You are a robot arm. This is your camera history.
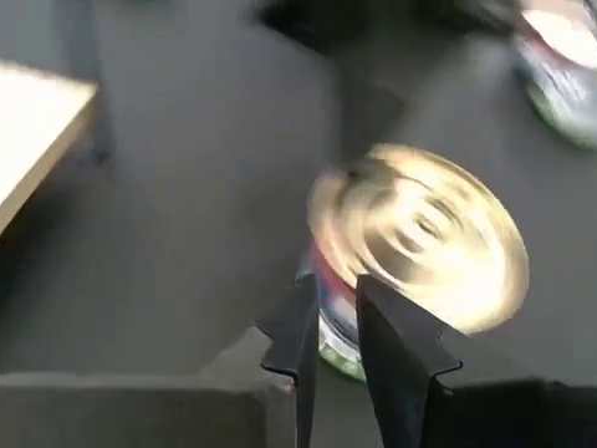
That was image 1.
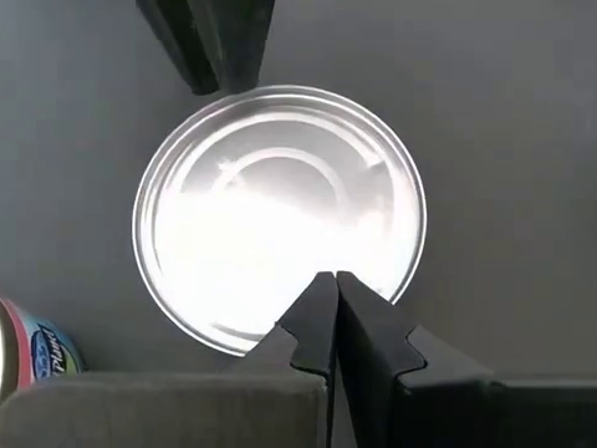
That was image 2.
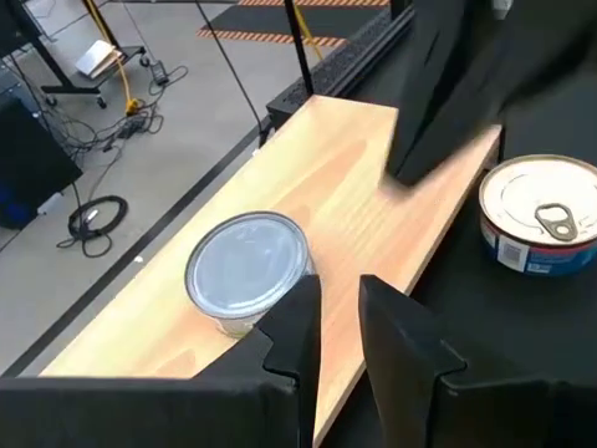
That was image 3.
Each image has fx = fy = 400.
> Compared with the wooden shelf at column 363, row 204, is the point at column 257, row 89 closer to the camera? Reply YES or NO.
NO
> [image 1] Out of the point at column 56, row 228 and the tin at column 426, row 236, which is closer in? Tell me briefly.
The tin at column 426, row 236, I think.
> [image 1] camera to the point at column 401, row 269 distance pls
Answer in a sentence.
That's 6.0 inches.
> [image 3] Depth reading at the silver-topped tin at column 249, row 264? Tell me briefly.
Roughly 10.4 inches.
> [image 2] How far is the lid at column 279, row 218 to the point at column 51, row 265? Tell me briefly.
Looks like 3.2 inches.
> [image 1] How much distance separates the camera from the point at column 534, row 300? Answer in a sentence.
I'd estimate 9.6 inches.
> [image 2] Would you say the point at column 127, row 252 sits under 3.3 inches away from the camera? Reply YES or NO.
NO
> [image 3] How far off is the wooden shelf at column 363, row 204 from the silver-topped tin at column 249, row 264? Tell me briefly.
About 4.2 inches.
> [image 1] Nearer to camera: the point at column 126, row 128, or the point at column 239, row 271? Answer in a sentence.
The point at column 239, row 271 sits closer.
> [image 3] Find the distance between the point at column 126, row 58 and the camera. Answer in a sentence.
I'd say 112.7 inches.
